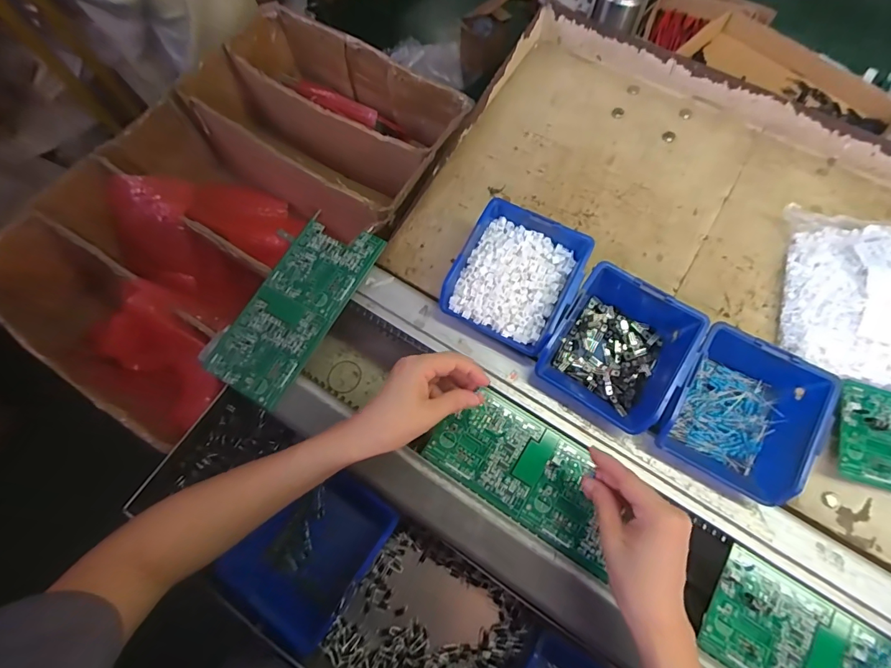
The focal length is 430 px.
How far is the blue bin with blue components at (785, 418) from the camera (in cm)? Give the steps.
Opposite edges: (676, 389), (815, 458)
Physical span ≈ 14.8 cm
Span in pixels = sqrt((815 - 676)^2 + (458 - 389)^2) = 155 px
Distance = focal length * physical span / span in pixels = 430 * 14.8 / 155 = 41.1 cm
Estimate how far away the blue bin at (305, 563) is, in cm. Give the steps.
Opposite edges: (367, 487), (251, 620)
Physical span ≈ 17.5 cm
Span in pixels = sqrt((367 - 251)^2 + (620 - 487)^2) = 176 px
Distance = focal length * physical span / span in pixels = 430 * 17.5 / 176 = 42.8 cm
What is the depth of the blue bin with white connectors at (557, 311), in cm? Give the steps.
Opposite edges: (545, 217), (487, 336)
Physical span ≈ 14.1 cm
Span in pixels = sqrt((545 - 487)^2 + (336 - 217)^2) = 132 px
Distance = focal length * physical span / span in pixels = 430 * 14.1 / 132 = 45.9 cm
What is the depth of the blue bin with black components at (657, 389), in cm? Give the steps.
Opposite edges: (658, 289), (587, 407)
Physical span ≈ 13.8 cm
Span in pixels = sqrt((658 - 587)^2 + (407 - 289)^2) = 138 px
Distance = focal length * physical span / span in pixels = 430 * 13.8 / 138 = 43.0 cm
